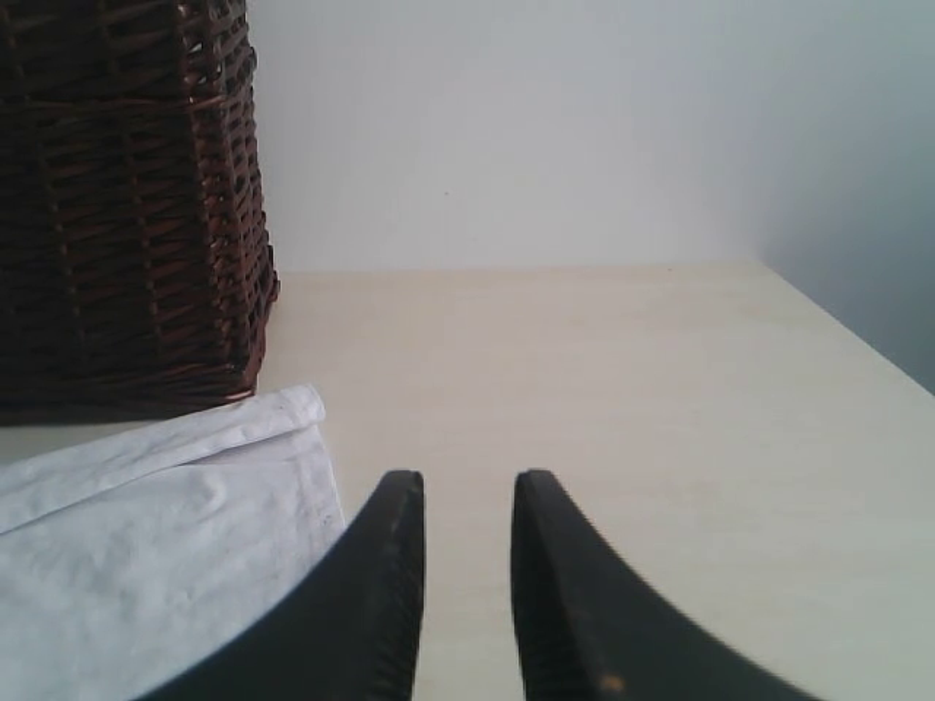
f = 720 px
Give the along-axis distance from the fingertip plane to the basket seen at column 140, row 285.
31.3 cm

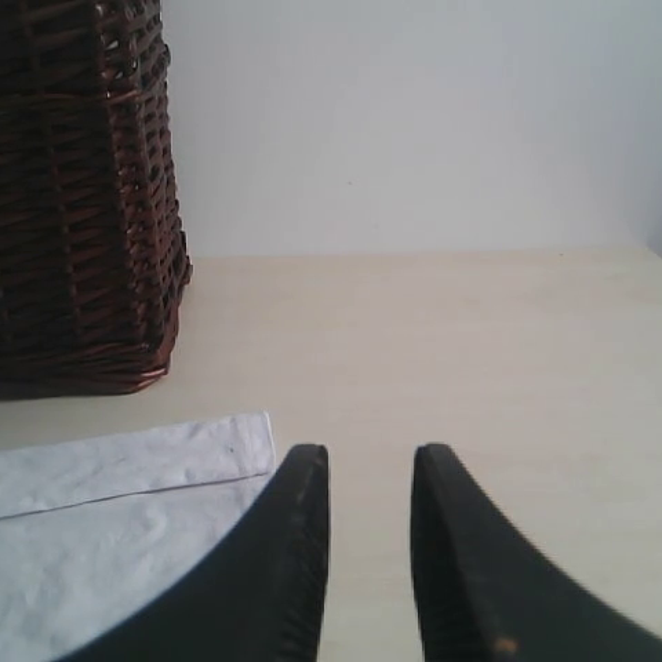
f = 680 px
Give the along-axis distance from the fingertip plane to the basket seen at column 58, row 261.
31.2 cm

